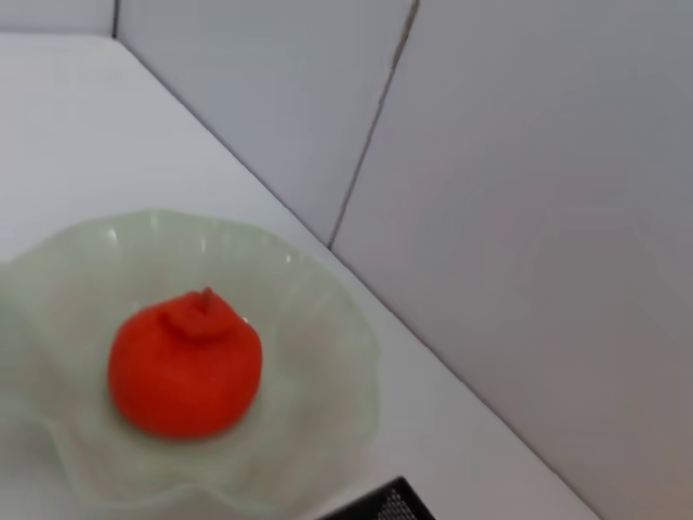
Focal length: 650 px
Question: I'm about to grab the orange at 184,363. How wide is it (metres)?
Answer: 0.083

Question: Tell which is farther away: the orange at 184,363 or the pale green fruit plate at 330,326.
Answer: pale green fruit plate

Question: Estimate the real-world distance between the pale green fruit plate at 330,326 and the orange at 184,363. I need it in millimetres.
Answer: 105

